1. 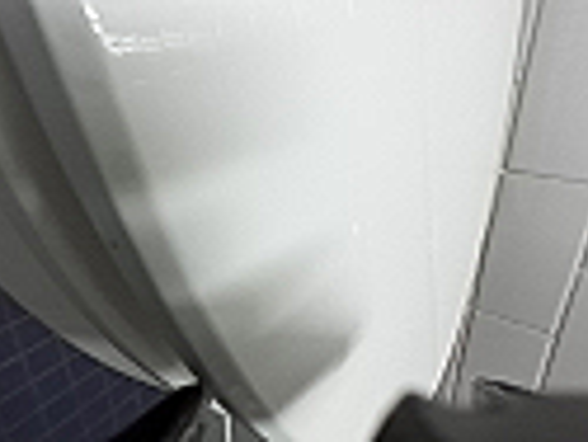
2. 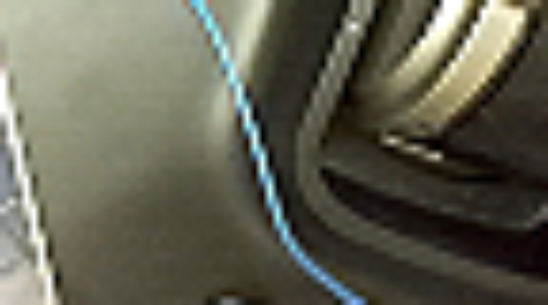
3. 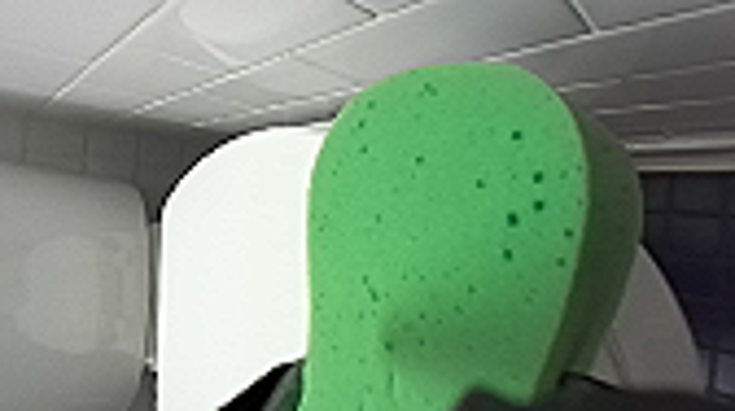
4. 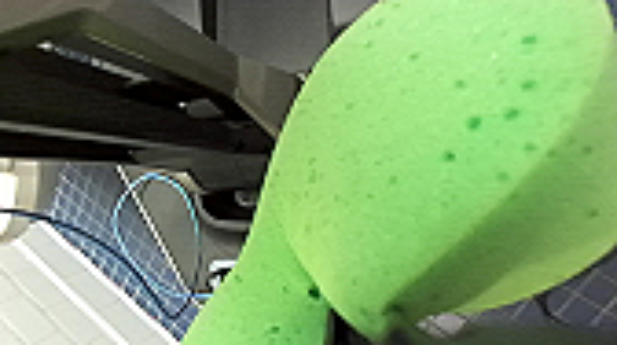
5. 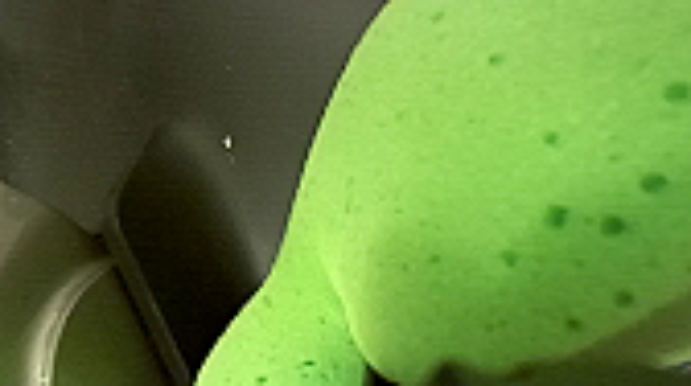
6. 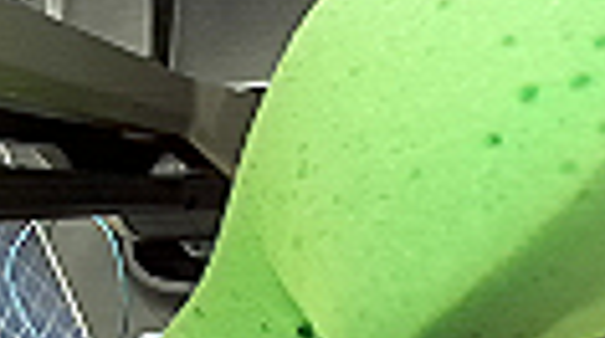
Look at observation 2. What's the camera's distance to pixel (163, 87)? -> The camera is 30.1 cm from pixel (163, 87).
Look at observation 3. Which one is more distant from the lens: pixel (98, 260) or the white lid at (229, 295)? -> The more distant is pixel (98, 260).
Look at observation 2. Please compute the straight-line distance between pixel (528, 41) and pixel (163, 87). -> They're about 15.3 cm apart.
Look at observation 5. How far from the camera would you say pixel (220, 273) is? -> 17.9 cm from the camera.
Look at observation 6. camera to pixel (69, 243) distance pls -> It's 48.2 cm away.
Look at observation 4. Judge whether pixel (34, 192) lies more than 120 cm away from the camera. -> no
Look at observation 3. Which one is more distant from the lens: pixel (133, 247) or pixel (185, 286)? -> It's pixel (133, 247).
